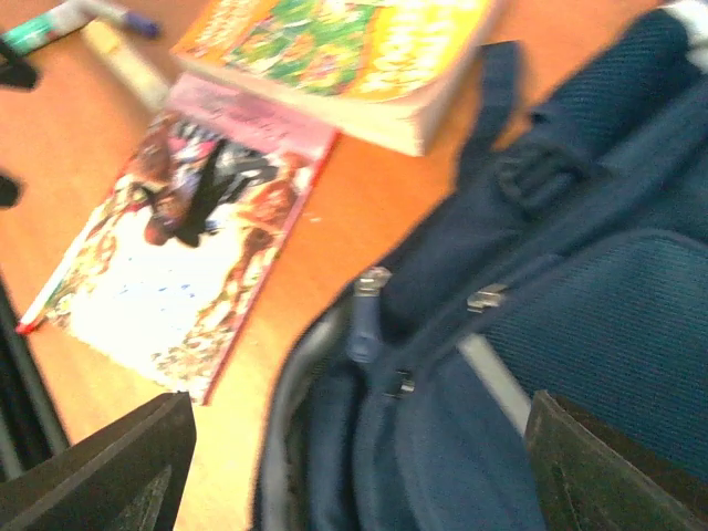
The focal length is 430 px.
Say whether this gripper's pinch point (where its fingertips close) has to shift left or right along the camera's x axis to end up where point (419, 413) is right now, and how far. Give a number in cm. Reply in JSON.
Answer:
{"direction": "right", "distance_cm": 2.6}

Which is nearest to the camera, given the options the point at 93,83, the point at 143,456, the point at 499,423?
the point at 143,456

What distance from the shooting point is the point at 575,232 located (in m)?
0.200

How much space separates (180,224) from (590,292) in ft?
0.799

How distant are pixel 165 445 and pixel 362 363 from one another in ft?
0.426

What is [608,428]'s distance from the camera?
0.241 ft

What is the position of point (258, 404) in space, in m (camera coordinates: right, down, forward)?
(-0.056, 0.081, 0.251)

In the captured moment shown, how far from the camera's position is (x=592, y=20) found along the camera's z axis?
0.912 ft

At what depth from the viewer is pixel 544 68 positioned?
0.275m

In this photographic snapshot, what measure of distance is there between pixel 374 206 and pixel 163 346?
15.9cm

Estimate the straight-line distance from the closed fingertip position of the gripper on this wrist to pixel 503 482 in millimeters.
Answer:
98

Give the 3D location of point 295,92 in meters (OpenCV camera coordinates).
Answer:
(-0.038, -0.111, 0.277)

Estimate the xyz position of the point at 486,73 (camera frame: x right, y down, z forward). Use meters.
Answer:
(0.083, -0.121, 0.273)

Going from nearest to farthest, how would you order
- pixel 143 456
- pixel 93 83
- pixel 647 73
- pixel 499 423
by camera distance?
pixel 143 456
pixel 499 423
pixel 647 73
pixel 93 83

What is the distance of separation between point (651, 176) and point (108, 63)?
40.1 cm

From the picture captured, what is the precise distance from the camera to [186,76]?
1.035 ft

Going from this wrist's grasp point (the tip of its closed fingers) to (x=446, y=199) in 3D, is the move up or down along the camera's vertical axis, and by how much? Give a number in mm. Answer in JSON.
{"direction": "up", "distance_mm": 68}

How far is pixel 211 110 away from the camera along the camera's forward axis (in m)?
0.306

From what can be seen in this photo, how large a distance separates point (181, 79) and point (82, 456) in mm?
313

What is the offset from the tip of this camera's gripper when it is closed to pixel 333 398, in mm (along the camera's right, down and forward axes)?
(-11, 28, 106)

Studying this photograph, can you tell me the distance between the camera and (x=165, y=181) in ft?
0.975

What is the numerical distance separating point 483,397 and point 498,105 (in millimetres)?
178

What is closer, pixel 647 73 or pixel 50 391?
pixel 647 73

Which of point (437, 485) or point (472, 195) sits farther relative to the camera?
point (472, 195)

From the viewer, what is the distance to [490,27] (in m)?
0.289

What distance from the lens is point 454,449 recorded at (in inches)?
6.72

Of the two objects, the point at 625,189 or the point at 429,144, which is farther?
the point at 429,144
